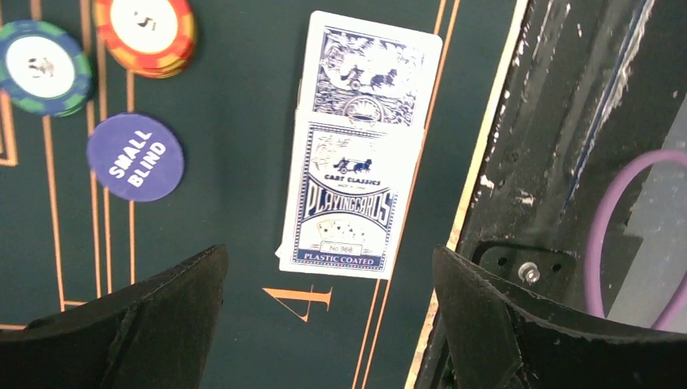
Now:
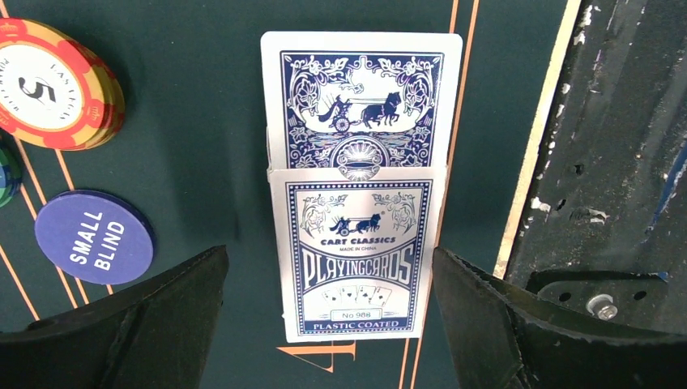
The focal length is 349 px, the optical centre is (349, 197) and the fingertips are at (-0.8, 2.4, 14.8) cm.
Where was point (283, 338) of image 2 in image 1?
[275, 269]
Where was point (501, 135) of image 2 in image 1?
[462, 116]
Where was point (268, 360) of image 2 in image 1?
[253, 300]
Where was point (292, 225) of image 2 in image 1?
[305, 158]
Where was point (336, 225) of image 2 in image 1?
[338, 164]
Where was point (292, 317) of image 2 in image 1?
[289, 243]
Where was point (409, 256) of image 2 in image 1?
[389, 200]
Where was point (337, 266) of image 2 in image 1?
[333, 199]
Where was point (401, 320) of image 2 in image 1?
[376, 259]
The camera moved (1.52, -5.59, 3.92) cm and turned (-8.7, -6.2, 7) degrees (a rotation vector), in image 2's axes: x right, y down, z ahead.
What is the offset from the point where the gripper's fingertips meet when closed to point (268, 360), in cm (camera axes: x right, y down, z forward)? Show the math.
Same point in image 1: (253, 300)
Lens distortion: small
With the camera's turn undone = (253, 300) rotated by (8.7, 6.2, -7) degrees = (304, 251)
Shift in y = 251 - 360 = -109 px
Pixels from centre = 251 - 197 = 54 px
Depth = (focal length * move down - pixels from centre * move ahead) / shift = (349 * (-5.59) - 54 * 3.92) / (-109) = (-1950.91 - 211.68) / (-109) = -2162.59 / (-109) = 19.8 cm
Right of the camera = (x - centre x) * depth / focal length = (268 - 349) * 19.8 / 349 = -4.6 cm
Down from the camera = (y - centre y) * depth / focal length = (360 - 197) * 19.8 / 349 = 9.2 cm
From the fingertips = (right, down, depth) - fingertips = (-4.6, 9.2, 19.8) - (-0.8, 2.4, 14.8) = (-3.8, 6.8, 5.0) cm
Is that point where the fingertips would close? no
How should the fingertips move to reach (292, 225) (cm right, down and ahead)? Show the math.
Same point in image 1: (305, 158)
Lens distortion: small
With the camera's turn undone = (305, 158) rotated by (8.7, 6.2, -7) degrees = (334, 107)
Shift in y = 107 - 225 = -118 px
Pixels from centre = 107 - 197 = -90 px
Depth = (focal length * move down - pixels from centre * move ahead) / shift = (349 * (-5.59) - (-90) * 3.92) / (-118) = (-1950.91 - (-352.8)) / (-118) = -1598.11 / (-118) = 13.5 cm
Right of the camera = (x - centre x) * depth / focal length = (292 - 349) * 13.5 / 349 = -2.2 cm
Down from the camera = (y - centre y) * depth / focal length = (225 - 197) * 13.5 / 349 = 1.1 cm
From the fingertips = (right, down, depth) - fingertips = (-2.2, 1.1, 13.5) - (-0.8, 2.4, 14.8) = (-1.4, -1.3, -1.3) cm
Is that point where the fingertips would close? maybe
